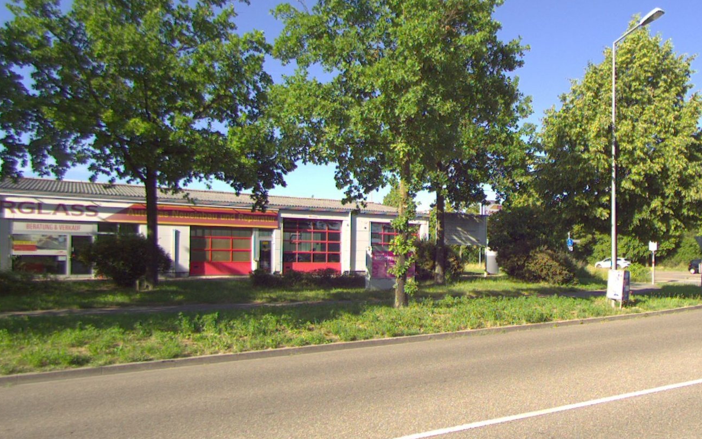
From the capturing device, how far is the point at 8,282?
1776 cm

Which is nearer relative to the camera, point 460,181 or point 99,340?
point 99,340

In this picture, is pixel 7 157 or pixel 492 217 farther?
pixel 492 217

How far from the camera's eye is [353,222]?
34932 millimetres

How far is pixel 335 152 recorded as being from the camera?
14780 millimetres

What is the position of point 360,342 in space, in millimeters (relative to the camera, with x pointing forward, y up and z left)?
(10356, -2317, -201)

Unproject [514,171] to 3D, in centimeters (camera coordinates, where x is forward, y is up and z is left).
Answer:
(2170, 194, -685)

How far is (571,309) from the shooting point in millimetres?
14392

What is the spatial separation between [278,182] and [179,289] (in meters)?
5.37

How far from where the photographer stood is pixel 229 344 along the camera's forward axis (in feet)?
31.1

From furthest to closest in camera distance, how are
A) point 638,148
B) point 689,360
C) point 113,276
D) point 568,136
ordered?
point 113,276 > point 568,136 > point 638,148 > point 689,360

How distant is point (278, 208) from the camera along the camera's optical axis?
32787 mm

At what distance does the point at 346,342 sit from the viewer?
10.2 m

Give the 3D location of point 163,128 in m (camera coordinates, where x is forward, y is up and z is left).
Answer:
(17.72, 2.73, 5.80)

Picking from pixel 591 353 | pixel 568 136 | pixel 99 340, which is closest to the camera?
pixel 591 353

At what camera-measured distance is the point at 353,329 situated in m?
10.8

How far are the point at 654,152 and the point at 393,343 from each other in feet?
38.6

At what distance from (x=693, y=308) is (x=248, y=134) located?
1518 cm

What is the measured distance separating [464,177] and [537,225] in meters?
10.5

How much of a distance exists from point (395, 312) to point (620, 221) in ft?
35.4

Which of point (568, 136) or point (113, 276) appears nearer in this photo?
point (568, 136)

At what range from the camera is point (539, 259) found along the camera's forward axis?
25507 millimetres

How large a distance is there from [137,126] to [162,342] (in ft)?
26.8
